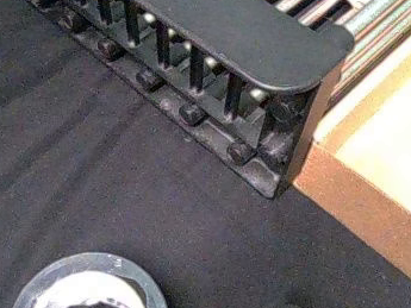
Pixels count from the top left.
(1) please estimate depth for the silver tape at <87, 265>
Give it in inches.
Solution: 6.9 in
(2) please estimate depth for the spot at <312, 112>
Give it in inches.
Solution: 6.5 in
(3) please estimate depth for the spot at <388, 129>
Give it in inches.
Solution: 9.6 in
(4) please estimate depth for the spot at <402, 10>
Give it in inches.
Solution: 7.9 in
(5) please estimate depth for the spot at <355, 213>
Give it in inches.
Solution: 8.0 in
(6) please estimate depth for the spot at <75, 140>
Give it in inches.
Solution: 9.3 in
